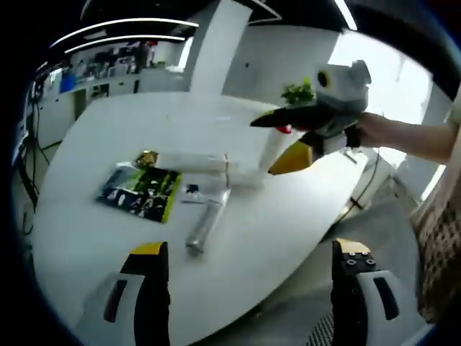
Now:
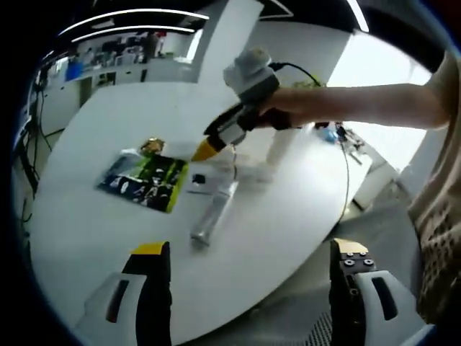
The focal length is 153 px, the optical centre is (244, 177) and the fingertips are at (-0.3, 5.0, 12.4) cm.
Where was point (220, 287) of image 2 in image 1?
[216, 293]
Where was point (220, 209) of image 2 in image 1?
[213, 217]
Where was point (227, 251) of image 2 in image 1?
[223, 258]
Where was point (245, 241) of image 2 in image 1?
[240, 246]
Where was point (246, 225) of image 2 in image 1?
[241, 231]
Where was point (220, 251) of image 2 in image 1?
[216, 258]
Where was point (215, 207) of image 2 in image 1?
[208, 215]
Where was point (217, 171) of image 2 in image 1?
[209, 180]
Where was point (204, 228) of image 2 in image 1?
[198, 237]
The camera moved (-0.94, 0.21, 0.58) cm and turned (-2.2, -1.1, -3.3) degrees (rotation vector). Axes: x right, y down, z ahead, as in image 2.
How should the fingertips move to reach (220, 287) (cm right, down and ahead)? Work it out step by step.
In image 1: (216, 293)
Lens distortion: too large to triangulate
Estimated depth ≈ 14.4 cm
Right of the camera ≈ -2.9 cm
Down from the camera ≈ 13.0 cm
From the fingertips = (right, down, depth) - fingertips = (-2.9, 13.0, 14.4) - (-0.3, 5.0, 12.4) = (-2.6, 8.0, 2.0) cm
Would the fingertips close on that exact spot? no
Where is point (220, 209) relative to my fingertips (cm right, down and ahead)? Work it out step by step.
In image 1: (213, 217)
Lens distortion: small
With the camera's turn undone = (213, 217) rotated by (2.2, 1.1, 3.3) degrees = (214, 209)
Parallax in x = 214 - 220 = -6 px, too small to triangulate
Estimated depth ≈ 19.9 cm
Right of the camera ≈ -3.3 cm
Down from the camera ≈ 4.3 cm
From the fingertips = (right, down, depth) - fingertips = (-3.3, 4.3, 19.9) - (-0.3, 5.0, 12.4) = (-3.0, -0.7, 7.5) cm
Would the fingertips close on that exact spot? no
